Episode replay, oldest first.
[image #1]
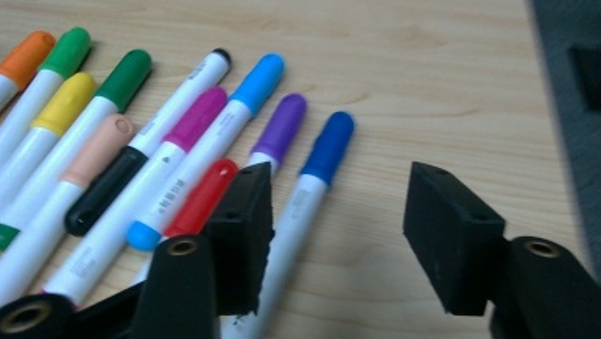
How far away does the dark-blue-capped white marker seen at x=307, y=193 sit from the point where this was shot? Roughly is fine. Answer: 154 millimeters.
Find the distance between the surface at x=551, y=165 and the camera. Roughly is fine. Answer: 173 millimeters.
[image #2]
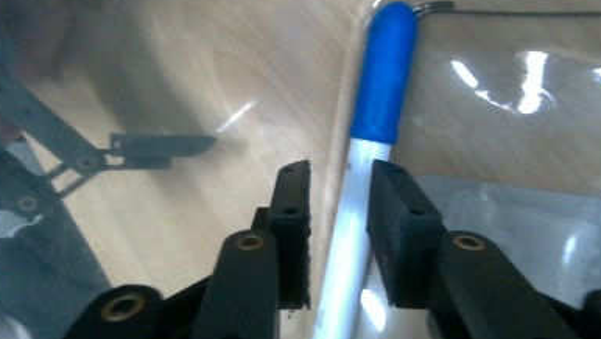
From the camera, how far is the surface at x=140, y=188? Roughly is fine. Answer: 177 millimeters.
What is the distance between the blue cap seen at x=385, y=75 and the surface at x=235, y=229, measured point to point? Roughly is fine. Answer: 100 millimeters.
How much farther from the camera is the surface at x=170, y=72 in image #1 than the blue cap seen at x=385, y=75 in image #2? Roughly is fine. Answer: 129 millimeters.
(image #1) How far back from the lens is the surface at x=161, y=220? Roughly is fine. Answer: 151 millimeters.
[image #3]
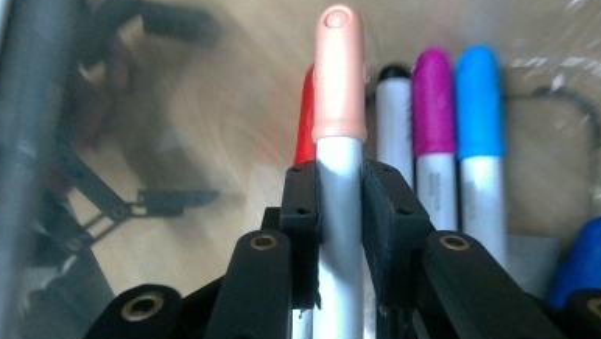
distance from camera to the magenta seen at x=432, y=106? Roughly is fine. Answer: 140 millimeters.
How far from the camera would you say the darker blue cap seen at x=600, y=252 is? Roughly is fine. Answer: 117 millimeters.
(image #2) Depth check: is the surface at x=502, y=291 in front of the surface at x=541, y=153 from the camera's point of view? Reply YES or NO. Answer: YES.
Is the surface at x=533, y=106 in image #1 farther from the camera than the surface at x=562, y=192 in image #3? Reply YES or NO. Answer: YES.
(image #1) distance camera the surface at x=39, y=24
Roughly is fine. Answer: 264 millimeters.
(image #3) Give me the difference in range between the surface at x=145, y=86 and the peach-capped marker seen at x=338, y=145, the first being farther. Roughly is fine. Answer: 129 millimeters.
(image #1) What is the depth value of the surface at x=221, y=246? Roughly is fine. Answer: 73 millimeters.
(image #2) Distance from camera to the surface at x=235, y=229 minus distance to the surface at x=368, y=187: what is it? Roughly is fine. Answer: 59 millimeters.
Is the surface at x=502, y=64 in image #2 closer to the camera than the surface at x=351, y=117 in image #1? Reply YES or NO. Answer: YES.
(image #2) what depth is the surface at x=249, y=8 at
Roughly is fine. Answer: 153 millimeters.
